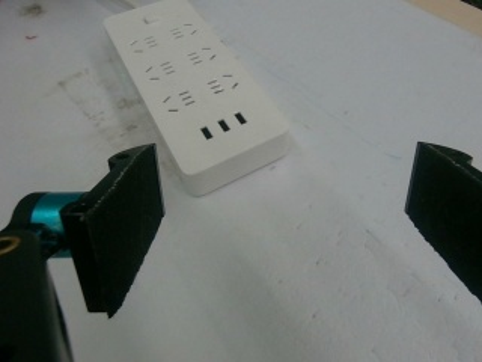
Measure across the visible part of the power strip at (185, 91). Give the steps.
True size ≈ 8.5 cm
Edges: (148, 111), (239, 65)
Size in the image = √((239 − 148)² + (111 − 65)²) = 102 px
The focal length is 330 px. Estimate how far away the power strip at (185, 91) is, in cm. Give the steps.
Depth = focal length × true size / size in the image = 330 × 8.5 / 102 = 27.5 cm
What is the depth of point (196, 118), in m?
0.246
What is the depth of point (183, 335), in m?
0.192
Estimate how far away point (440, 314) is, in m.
0.196
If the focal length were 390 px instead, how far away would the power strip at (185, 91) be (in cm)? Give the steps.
Depth = focal length × true size / size in the image = 390 × 8.5 / 102 = 32.5 cm
